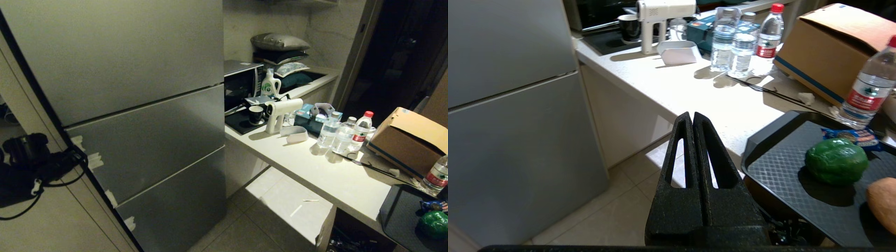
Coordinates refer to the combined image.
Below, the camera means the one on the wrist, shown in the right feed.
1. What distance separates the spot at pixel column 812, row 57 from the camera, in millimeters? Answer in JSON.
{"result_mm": 597}
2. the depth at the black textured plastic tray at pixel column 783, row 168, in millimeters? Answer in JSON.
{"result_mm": 445}
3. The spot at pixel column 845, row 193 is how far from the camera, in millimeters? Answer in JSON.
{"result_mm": 407}
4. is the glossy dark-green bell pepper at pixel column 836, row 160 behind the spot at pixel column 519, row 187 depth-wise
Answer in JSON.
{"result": false}
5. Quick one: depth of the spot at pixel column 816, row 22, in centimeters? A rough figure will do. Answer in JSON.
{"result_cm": 57}
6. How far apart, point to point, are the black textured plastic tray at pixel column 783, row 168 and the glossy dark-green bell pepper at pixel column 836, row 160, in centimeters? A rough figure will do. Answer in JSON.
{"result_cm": 9}
